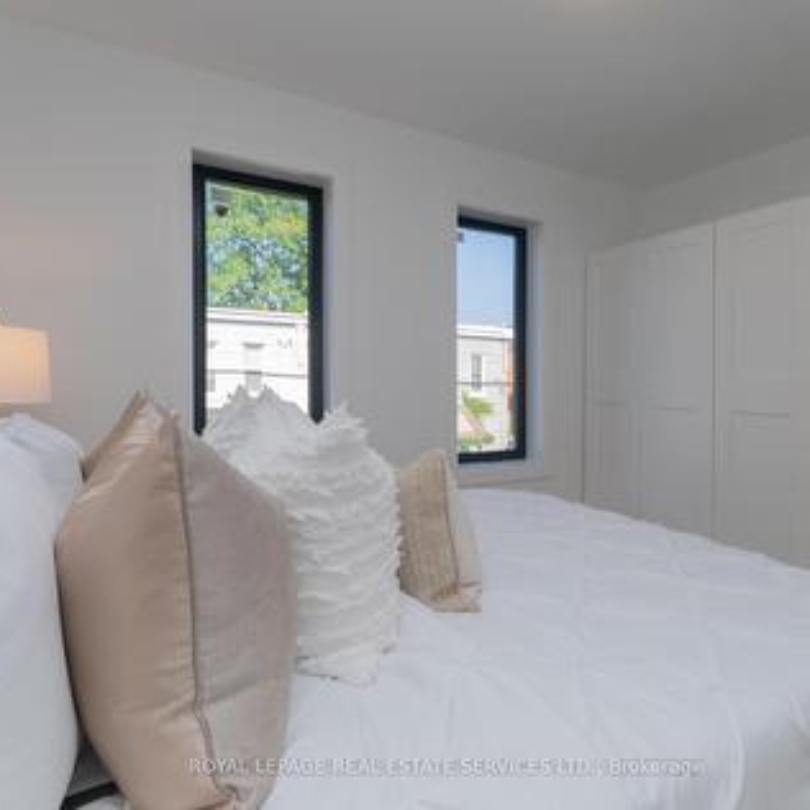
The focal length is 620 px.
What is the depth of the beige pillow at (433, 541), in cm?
130.1
